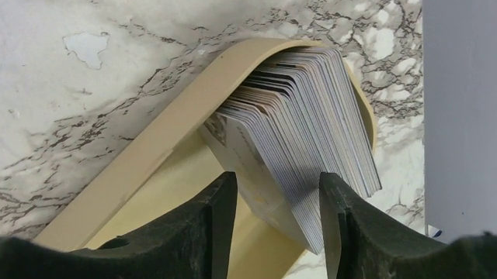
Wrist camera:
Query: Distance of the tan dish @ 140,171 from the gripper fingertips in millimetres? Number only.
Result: 57
